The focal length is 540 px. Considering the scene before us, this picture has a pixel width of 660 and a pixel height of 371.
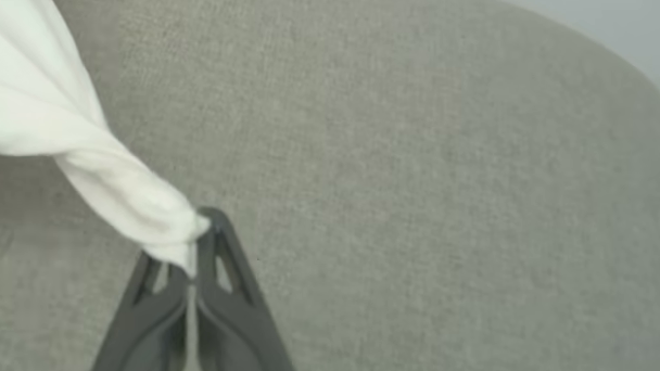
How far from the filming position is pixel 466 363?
0.701ft

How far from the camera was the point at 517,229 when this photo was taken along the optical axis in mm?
260

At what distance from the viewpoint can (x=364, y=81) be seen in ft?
0.888

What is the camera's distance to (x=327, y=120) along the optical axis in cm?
24.7

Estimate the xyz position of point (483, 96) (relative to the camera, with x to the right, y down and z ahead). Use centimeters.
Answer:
(7.6, -4.6, 30.1)

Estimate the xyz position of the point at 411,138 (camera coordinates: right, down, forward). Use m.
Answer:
(0.036, -0.022, 0.262)

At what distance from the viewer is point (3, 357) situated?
5.70 inches

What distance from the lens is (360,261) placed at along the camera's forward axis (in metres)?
0.216

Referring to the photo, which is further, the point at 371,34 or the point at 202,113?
the point at 371,34

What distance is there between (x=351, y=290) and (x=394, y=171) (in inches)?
2.48

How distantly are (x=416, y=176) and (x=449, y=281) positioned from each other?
49 millimetres

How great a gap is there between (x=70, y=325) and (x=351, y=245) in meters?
0.111

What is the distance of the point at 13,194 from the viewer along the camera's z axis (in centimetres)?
16.9

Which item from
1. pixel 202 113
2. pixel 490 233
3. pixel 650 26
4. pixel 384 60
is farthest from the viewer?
pixel 650 26

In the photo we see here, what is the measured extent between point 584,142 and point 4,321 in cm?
29.1

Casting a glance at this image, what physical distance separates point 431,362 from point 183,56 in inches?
6.36

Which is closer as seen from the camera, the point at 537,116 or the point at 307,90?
the point at 307,90

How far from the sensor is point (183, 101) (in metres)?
0.220

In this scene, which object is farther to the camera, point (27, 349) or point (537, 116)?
point (537, 116)

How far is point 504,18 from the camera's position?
1.177 ft

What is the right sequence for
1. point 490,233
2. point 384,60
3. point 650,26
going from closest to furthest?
point 490,233, point 384,60, point 650,26

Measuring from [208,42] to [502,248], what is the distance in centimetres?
15.8

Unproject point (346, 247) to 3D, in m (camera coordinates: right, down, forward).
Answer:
(0.006, 0.024, 0.216)
